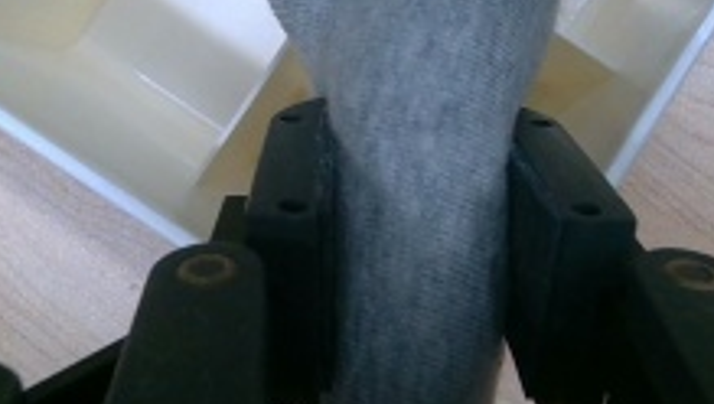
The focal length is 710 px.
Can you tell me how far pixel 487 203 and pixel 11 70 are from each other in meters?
0.101

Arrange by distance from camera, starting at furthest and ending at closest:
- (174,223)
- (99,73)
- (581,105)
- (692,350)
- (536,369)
(99,73) → (581,105) → (174,223) → (536,369) → (692,350)

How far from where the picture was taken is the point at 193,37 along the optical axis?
185 millimetres

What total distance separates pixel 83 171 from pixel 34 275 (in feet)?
0.320

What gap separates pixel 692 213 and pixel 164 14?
0.148 metres

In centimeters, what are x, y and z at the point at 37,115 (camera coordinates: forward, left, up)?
(12.0, 5.5, 1.5)

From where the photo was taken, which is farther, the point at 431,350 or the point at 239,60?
the point at 239,60

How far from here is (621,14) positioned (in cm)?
15.9

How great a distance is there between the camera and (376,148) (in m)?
0.084

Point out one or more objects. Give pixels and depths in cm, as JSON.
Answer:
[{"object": "grey rolled sock", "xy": [412, 53], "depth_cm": 8.2}]

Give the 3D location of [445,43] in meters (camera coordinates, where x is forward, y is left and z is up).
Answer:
(0.081, -0.010, 0.018)

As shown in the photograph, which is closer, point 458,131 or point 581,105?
point 458,131

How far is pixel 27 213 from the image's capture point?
0.192 meters

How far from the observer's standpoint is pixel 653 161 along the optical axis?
0.604ft

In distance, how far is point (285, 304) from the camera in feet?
0.251

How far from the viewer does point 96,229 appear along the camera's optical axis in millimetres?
192

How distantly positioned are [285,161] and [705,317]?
47mm

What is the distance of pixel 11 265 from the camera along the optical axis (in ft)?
0.636
